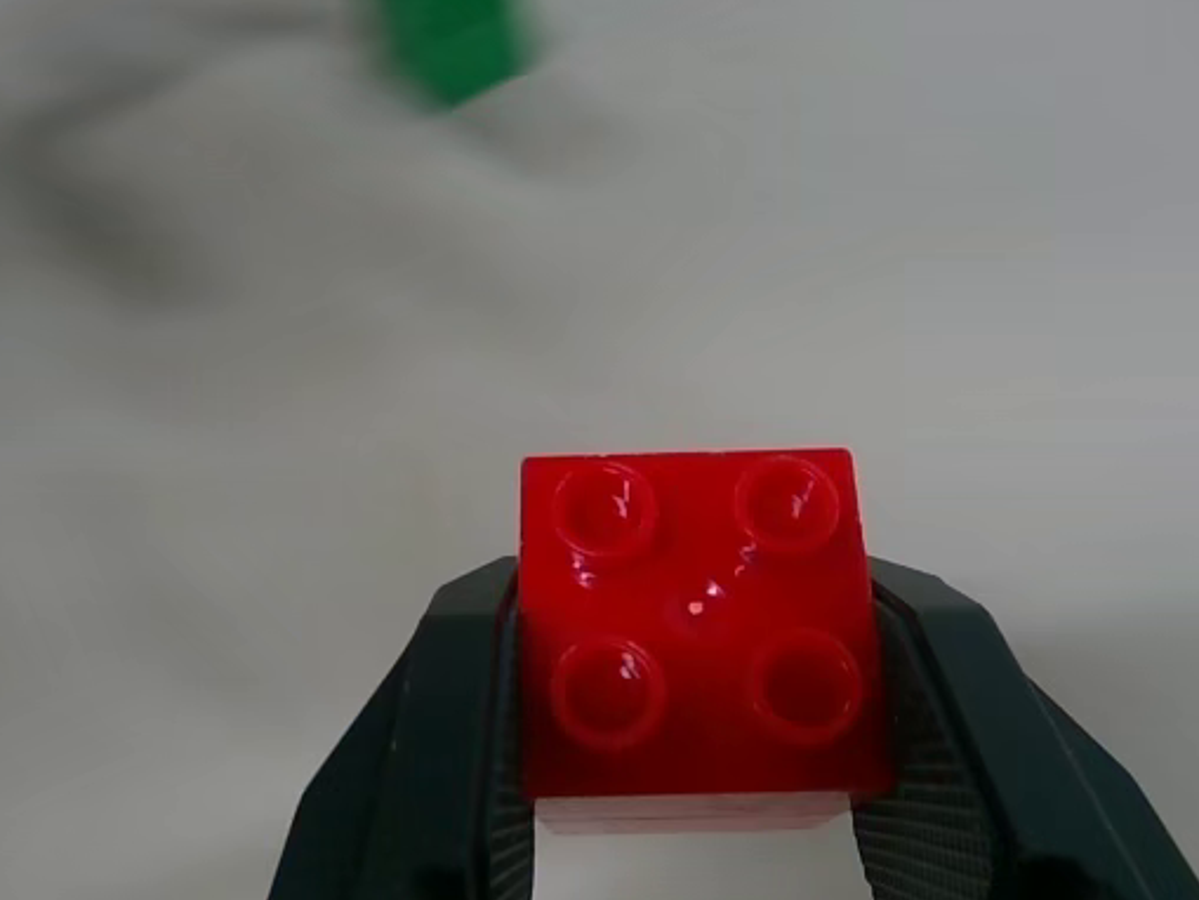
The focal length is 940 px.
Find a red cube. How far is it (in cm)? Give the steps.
Location: (698, 634)
Edge pixels: (521, 632), (874, 623)
Apparent size = sqrt((874 - 521)**2 + (632 - 623)**2) = 353 px
Actual size ~ 3.0 cm
Distance from the camera = focal length * actual size / apparent size = 940 * 3.0 / 353 = 8.0 cm
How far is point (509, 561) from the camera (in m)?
0.090
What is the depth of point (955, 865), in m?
0.064
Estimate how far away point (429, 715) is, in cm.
6.7
